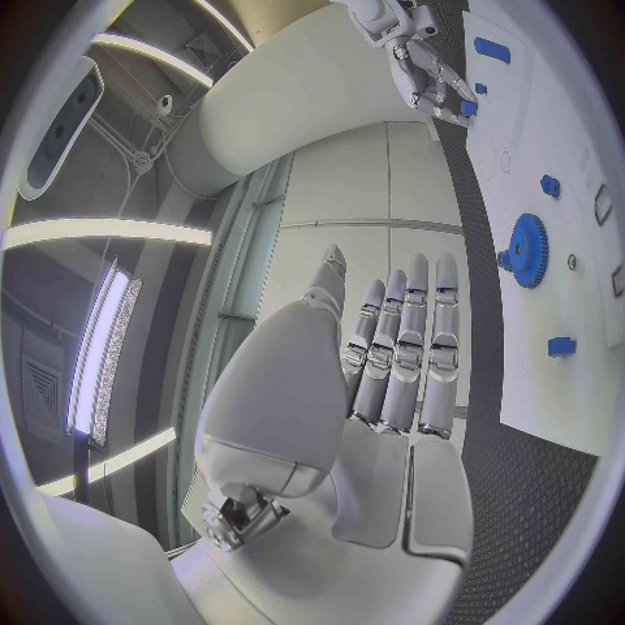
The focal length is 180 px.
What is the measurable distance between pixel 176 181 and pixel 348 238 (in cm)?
182.9

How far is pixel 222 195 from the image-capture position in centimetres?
163.8

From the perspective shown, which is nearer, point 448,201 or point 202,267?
point 448,201

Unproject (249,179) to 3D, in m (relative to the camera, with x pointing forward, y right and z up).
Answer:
(1.692, -0.736, 1.232)

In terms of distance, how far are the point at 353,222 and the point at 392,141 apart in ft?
2.592

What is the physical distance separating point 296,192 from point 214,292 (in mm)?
1069

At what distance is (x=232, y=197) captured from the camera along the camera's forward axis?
1.548 meters

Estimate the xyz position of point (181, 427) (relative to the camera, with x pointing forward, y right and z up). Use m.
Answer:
(1.238, -1.244, -0.849)

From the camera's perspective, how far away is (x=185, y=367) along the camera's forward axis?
130.3 centimetres

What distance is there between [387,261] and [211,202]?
1.932 metres

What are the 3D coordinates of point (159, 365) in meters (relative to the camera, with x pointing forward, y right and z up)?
(1.276, -1.490, -0.390)

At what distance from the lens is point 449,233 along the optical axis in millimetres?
874

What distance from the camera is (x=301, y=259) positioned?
1.271 m

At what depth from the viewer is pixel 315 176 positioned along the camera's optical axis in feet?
4.585

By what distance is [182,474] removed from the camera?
1.148 metres

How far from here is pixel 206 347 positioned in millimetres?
1464

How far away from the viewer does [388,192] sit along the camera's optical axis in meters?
1.085

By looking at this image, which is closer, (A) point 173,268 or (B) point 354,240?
(B) point 354,240

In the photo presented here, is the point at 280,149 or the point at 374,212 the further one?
the point at 280,149

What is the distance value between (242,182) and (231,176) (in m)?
0.160

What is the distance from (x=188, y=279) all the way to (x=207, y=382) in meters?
0.843
